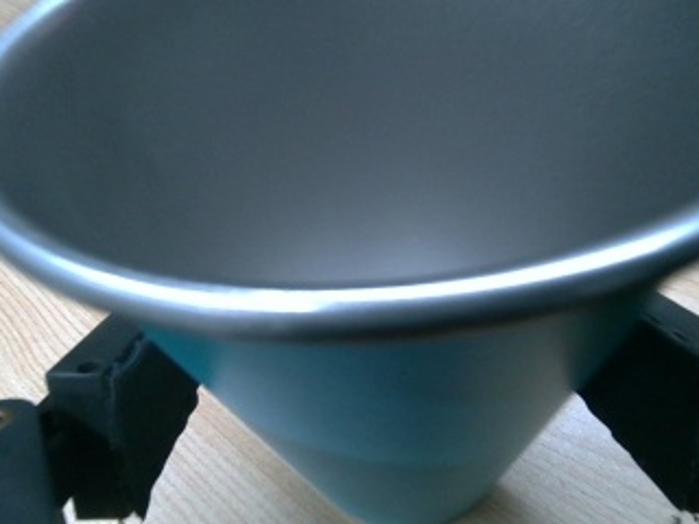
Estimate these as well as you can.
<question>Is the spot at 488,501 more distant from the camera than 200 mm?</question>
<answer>no</answer>
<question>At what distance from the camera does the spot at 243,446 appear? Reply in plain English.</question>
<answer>In this image, the depth of the spot at 243,446 is roughly 141 mm.</answer>
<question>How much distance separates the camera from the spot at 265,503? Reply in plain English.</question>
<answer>Measured from the camera, the spot at 265,503 is 130 mm away.</answer>
